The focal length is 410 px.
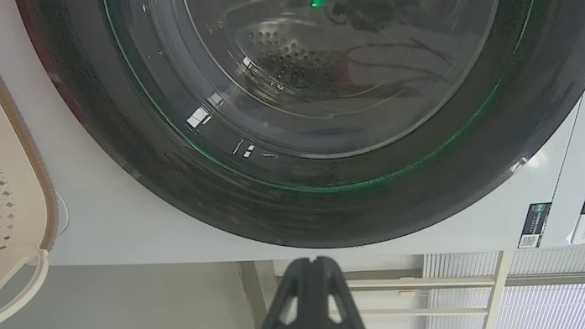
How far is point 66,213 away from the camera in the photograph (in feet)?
1.594

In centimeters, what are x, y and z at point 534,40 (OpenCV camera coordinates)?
(20.4, -10.4, 35.1)

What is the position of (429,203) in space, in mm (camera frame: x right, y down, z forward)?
(144, 41, 422)

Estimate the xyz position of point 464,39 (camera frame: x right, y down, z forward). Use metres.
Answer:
(0.159, -0.113, 0.389)

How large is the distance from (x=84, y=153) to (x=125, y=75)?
114 millimetres

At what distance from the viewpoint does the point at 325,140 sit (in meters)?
0.465

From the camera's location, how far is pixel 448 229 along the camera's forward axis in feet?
1.568

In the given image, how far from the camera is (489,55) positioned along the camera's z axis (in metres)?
0.378

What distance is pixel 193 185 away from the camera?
17.07 inches

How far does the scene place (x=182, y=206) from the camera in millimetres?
433

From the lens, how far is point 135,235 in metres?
0.495

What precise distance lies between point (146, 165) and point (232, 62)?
5.53 inches

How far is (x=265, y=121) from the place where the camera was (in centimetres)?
46.6

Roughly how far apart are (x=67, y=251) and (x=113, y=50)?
270 mm

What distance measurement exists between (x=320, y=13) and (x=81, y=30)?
21.9 centimetres

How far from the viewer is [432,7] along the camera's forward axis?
1.308 feet

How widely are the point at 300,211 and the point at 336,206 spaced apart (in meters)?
0.038

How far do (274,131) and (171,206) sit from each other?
14.6cm
